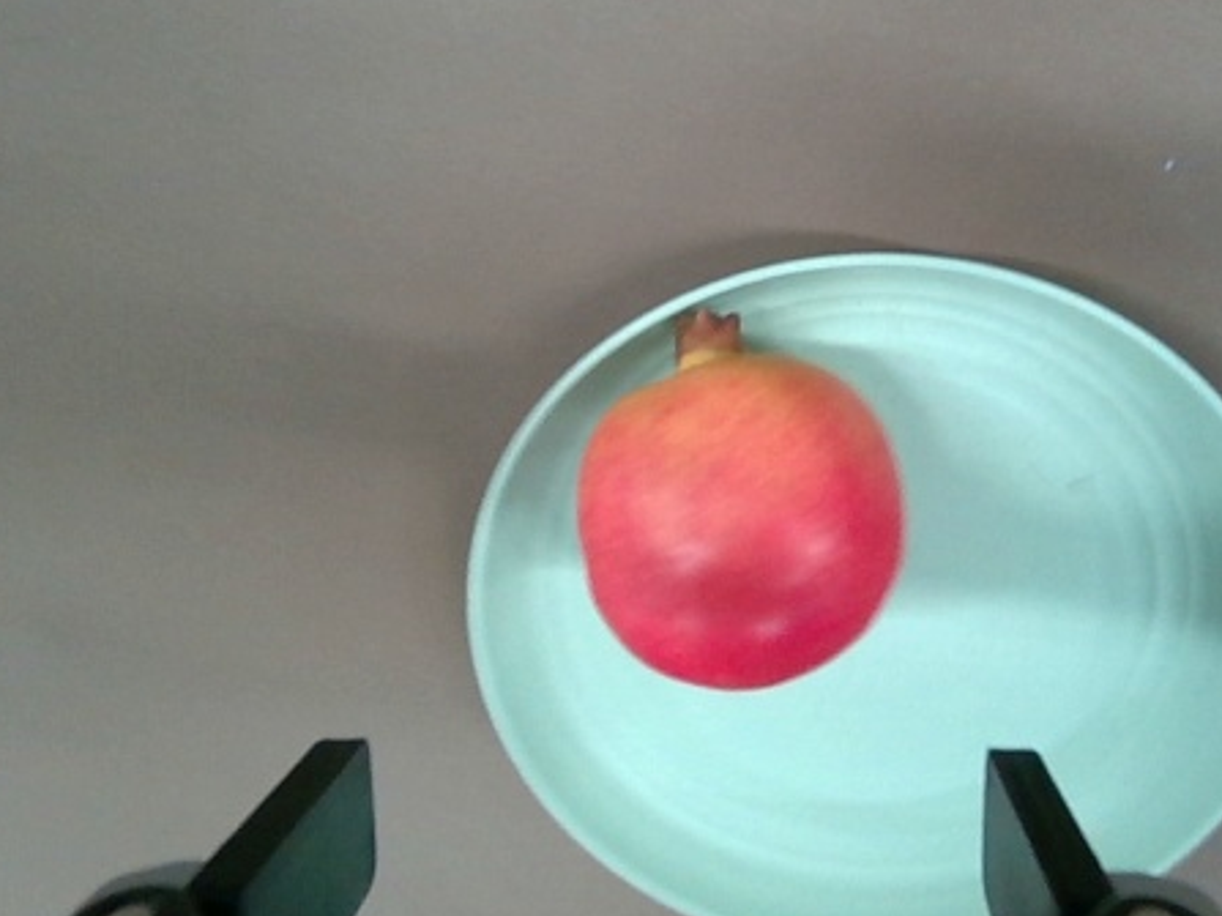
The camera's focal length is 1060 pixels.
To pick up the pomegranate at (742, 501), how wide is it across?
3.1 in wide.
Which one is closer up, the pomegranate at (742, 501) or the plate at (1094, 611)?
That's the pomegranate.
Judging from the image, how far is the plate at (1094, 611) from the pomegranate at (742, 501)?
Roughly 5.1 in in a straight line.
